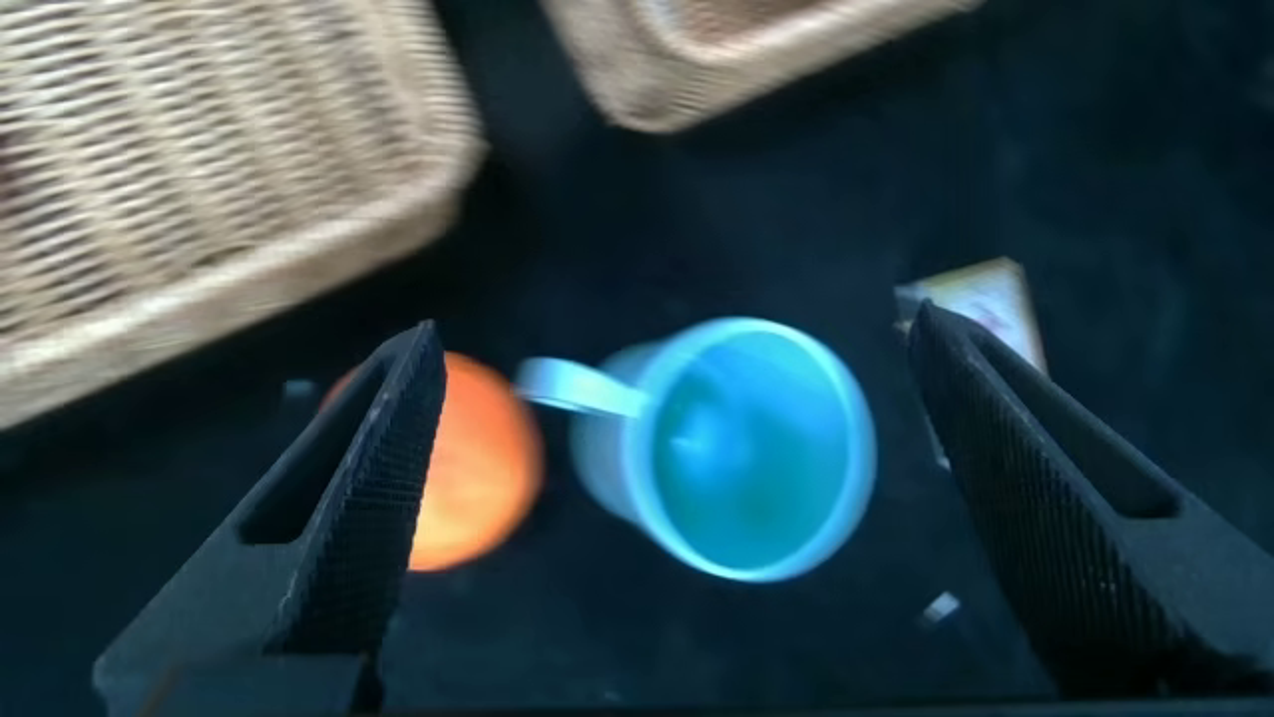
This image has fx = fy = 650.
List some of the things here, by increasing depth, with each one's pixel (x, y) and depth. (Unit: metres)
1. orange ball: [484, 471]; 0.195 m
2. beige wicker basket: [178, 176]; 0.225 m
3. beige wicker basket: [647, 64]; 0.243 m
4. light blue mug: [745, 449]; 0.258 m

